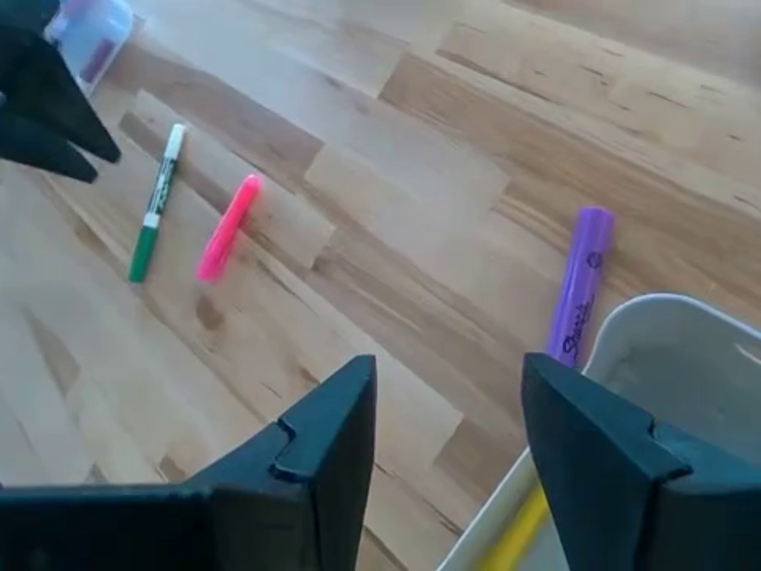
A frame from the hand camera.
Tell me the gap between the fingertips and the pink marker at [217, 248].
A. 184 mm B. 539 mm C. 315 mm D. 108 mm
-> C
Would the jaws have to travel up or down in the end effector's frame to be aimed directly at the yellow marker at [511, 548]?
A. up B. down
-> B
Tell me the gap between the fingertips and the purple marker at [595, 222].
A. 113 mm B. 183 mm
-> B
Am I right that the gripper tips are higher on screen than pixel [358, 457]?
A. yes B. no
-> A
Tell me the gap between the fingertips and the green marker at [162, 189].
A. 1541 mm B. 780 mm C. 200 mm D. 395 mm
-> D
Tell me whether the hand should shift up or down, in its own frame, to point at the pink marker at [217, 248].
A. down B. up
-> A
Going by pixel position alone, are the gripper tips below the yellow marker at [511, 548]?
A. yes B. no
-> B
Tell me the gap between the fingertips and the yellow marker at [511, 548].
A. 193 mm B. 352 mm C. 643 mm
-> A
